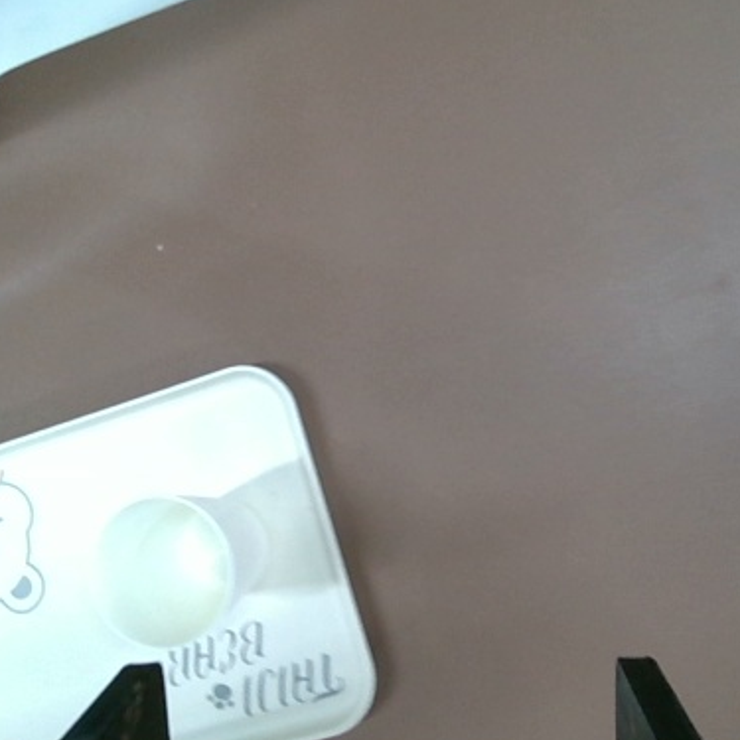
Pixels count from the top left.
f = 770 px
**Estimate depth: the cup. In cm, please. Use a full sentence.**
Relative to the camera, the cup sits at a depth of 45.8cm.

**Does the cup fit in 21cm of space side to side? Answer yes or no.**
Yes

